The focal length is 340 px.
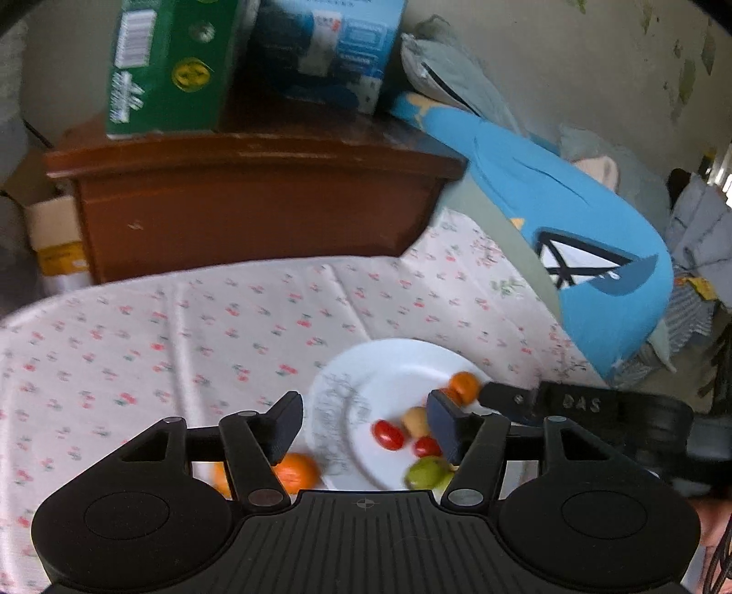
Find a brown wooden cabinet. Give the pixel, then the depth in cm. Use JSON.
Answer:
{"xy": [256, 206], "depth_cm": 35.2}

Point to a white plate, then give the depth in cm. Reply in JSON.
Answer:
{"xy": [394, 366], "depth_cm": 34.0}

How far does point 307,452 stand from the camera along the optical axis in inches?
10.15

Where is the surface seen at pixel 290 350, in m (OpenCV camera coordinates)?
(-0.075, 0.034, 0.330)

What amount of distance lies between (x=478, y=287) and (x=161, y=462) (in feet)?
1.304

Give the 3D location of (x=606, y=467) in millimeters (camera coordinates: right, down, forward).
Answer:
(57, 36, 61)

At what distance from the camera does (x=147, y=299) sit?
318 mm

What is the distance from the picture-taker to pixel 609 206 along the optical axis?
0.858 feet

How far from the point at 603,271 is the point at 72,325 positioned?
0.545 m

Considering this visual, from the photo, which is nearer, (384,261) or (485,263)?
(485,263)

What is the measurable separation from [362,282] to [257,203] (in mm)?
165

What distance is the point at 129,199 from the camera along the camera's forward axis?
0.274 meters

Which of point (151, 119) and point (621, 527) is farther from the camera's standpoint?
point (151, 119)

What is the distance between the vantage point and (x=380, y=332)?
0.380m

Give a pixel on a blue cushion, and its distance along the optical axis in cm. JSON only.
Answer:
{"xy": [572, 242], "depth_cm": 29.8}

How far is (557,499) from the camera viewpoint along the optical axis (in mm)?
54

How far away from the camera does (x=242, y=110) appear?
14.14 inches

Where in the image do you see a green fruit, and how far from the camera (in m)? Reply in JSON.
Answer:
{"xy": [426, 473], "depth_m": 0.239}

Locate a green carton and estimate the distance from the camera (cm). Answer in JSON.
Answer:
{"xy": [169, 69], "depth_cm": 20.1}

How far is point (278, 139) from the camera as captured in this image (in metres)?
0.294

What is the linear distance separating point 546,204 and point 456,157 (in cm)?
13.9

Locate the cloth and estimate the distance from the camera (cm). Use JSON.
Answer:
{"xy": [137, 347], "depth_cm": 27.7}

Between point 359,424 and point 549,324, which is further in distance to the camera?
point 549,324
